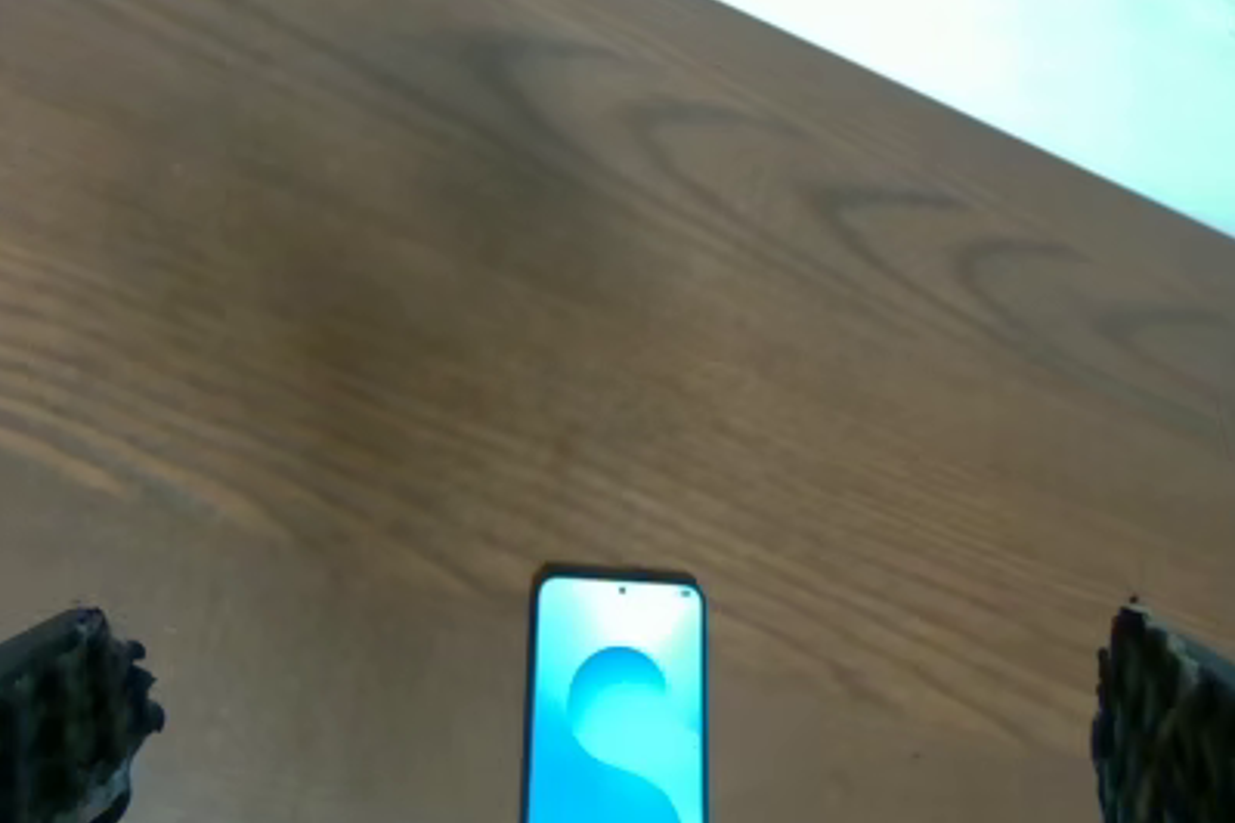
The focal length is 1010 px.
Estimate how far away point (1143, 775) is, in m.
0.087
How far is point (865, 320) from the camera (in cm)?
52.5
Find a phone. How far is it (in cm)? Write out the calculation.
Pixel: (611, 815)
Endpoints: (527, 723), (704, 723)
Size in pixels = 704 − 527 = 177 px
Physical size ≈ 7.2 cm
Distance = focal length × physical size / size in pixels = 1010 × 7.2 / 177 = 41.1 cm
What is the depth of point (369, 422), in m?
0.415
